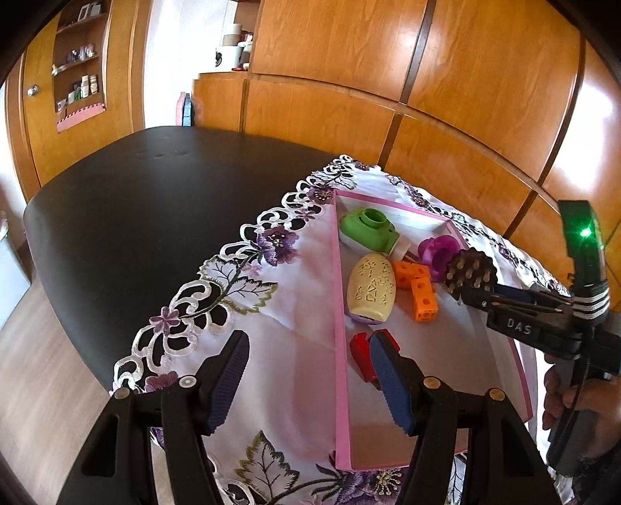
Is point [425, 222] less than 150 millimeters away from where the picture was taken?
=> No
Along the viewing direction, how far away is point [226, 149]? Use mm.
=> 427 millimeters
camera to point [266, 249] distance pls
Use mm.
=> 238 millimeters
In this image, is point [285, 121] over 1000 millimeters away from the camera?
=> No
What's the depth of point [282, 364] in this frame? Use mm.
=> 159 millimeters
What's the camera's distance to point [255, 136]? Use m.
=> 0.511 meters
